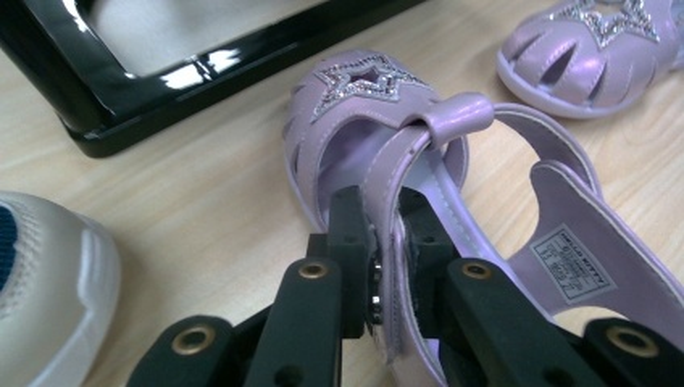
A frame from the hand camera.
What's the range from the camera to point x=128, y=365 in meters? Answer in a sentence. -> Point x=128, y=365 is at a depth of 0.122m.
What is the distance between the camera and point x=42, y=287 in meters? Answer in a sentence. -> The distance from the camera to point x=42, y=287 is 0.093m.
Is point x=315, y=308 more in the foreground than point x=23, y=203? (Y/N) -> Y.
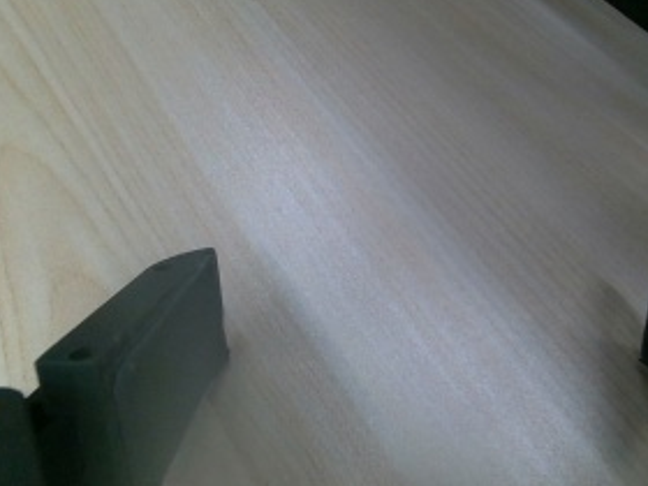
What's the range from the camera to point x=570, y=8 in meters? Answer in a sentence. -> Point x=570, y=8 is at a depth of 0.141m.
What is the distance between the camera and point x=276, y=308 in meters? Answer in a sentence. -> The distance from the camera to point x=276, y=308 is 0.108m.
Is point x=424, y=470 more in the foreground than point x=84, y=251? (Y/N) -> Y.
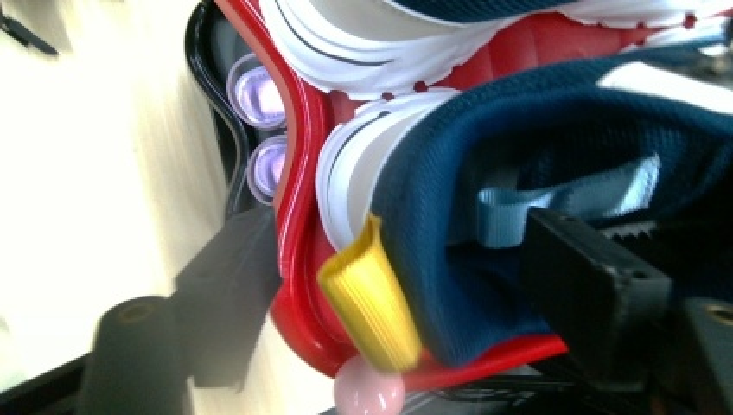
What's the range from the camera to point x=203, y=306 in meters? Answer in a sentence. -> Point x=203, y=306 is at a depth of 0.069m.
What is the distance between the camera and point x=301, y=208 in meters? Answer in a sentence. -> The distance from the camera to point x=301, y=208 is 0.168m.
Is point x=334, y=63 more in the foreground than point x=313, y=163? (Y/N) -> Y.
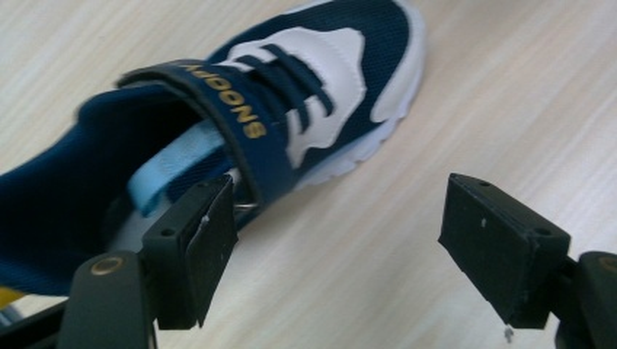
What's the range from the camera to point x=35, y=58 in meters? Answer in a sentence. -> Point x=35, y=58 is at a depth of 0.210m.
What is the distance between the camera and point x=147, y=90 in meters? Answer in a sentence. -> The distance from the camera to point x=147, y=90 is 0.123m.
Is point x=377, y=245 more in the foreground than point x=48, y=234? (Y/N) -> N.
